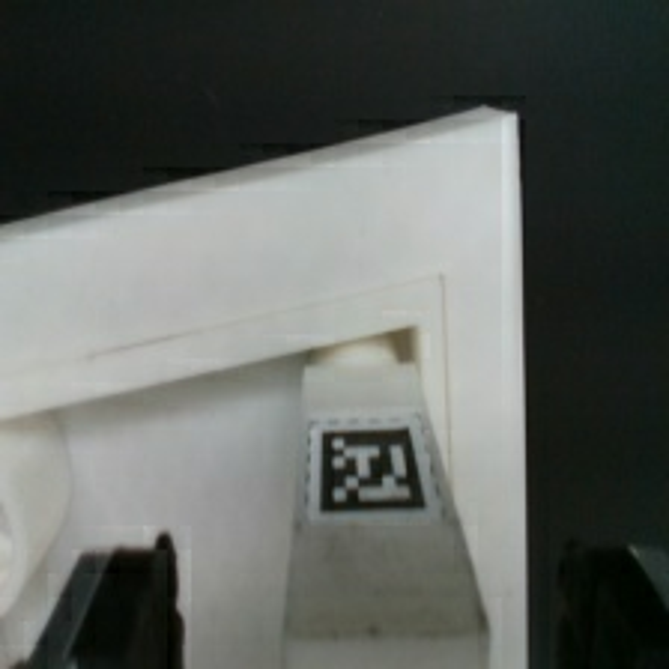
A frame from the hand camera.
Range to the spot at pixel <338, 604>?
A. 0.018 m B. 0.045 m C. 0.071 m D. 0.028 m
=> C
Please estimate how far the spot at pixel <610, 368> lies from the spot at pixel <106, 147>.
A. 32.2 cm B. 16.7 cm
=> B
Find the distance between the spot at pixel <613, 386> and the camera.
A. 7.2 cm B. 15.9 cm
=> B
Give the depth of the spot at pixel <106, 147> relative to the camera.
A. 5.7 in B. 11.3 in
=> A
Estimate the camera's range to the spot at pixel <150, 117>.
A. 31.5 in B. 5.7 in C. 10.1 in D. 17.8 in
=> B
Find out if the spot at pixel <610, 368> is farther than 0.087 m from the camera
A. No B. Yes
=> B
